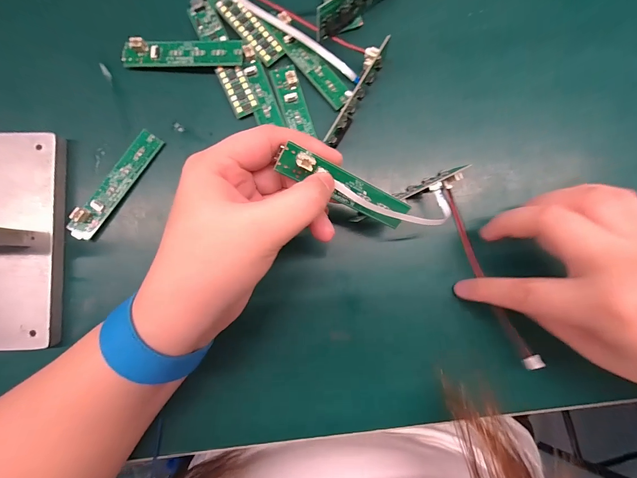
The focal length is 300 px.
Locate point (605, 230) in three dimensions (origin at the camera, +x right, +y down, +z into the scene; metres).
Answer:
(0.139, -0.004, 0.147)

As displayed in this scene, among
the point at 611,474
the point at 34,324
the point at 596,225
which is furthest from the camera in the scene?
the point at 611,474

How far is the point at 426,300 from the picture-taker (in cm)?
21.4

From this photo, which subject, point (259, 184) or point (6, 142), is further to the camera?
point (6, 142)

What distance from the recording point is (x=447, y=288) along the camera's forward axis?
8.35 inches

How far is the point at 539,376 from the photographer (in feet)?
0.603

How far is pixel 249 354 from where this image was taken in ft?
0.644

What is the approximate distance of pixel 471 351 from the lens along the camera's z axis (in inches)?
7.85

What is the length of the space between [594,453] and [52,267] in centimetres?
115.4

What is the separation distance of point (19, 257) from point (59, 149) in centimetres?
7.4

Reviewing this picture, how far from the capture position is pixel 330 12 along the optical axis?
7.65 inches

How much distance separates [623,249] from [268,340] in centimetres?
19.5

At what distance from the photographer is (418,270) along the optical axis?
0.719 ft

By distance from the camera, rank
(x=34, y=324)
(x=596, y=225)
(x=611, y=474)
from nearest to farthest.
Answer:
(x=596, y=225)
(x=34, y=324)
(x=611, y=474)

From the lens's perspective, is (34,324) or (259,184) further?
(34,324)

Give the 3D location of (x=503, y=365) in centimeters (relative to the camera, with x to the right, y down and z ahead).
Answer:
(11.7, 8.1, 19.2)

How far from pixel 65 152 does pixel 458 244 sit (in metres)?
0.279

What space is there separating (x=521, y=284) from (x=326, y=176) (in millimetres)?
125

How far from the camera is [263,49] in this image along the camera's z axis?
0.212 metres

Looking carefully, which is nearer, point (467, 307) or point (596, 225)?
point (596, 225)

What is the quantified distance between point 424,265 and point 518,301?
0.063 metres

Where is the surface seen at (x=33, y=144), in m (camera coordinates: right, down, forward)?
(-0.186, -0.062, 0.197)

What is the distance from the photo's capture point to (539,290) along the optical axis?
0.529 feet
